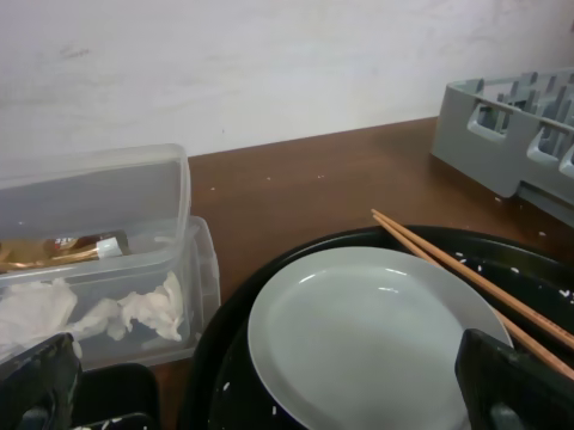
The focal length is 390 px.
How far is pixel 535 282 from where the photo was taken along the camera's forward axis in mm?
358

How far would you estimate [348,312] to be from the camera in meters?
0.328

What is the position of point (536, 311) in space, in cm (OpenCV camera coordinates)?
(20.7, 8.0, 32.9)

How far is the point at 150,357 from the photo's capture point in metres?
0.287

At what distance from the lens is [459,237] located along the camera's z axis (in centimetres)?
39.0

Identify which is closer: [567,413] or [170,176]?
[567,413]

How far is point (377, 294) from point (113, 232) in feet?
0.868

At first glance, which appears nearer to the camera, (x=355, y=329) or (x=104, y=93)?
(x=355, y=329)

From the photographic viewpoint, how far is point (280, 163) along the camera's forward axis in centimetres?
59.3

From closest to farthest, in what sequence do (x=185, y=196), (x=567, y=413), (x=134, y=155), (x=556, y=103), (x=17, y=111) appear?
(x=567, y=413) → (x=185, y=196) → (x=134, y=155) → (x=17, y=111) → (x=556, y=103)

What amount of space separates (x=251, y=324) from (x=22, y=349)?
0.522 feet

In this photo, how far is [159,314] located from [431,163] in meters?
0.458

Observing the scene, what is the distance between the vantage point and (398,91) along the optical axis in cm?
69.1

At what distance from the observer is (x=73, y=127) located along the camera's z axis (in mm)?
533

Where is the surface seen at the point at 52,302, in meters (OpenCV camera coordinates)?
(-0.153, 0.057, 0.245)

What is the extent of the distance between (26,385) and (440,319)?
0.305 m

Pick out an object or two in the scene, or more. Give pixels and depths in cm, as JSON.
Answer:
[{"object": "plate", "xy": [378, 335], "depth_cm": 30.8}]

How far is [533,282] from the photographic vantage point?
358 millimetres
